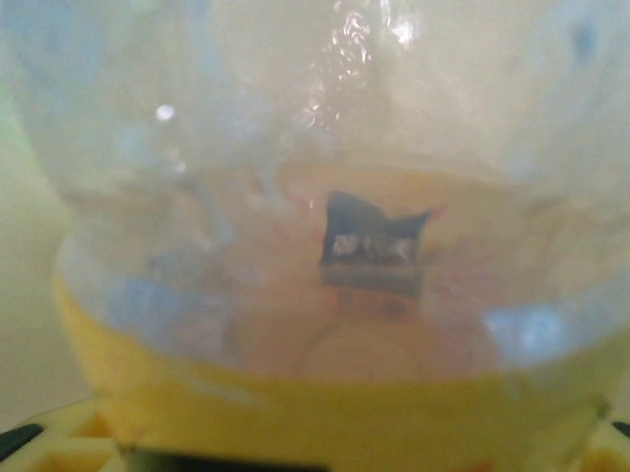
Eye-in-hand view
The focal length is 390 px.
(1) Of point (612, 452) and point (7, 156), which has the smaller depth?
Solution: point (612, 452)
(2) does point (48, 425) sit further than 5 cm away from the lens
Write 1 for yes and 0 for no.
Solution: 1
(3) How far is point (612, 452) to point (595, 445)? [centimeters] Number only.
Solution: 0.2
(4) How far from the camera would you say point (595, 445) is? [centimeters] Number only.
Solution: 5.7
